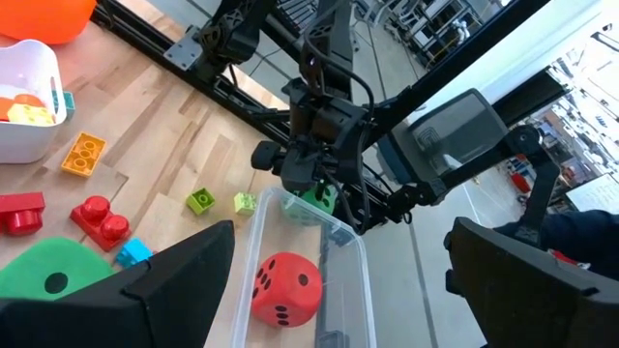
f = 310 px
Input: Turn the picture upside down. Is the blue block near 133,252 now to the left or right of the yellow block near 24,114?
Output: left
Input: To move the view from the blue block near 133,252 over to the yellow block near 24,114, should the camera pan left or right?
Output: left
